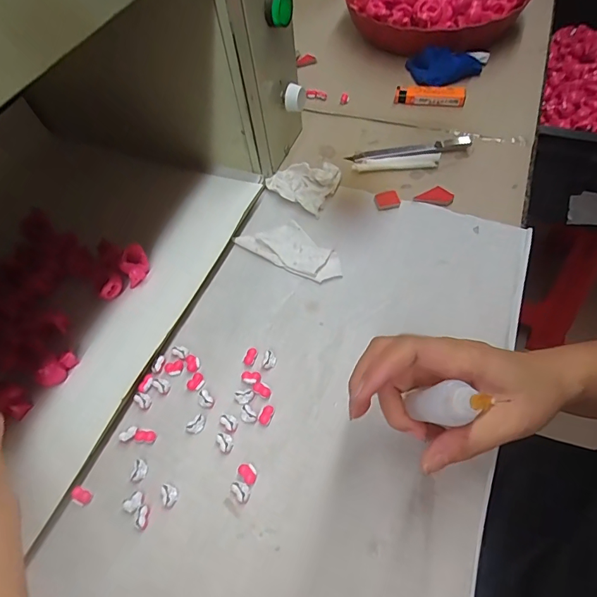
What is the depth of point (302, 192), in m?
0.436
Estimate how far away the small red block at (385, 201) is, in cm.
42.3
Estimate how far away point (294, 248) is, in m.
0.396
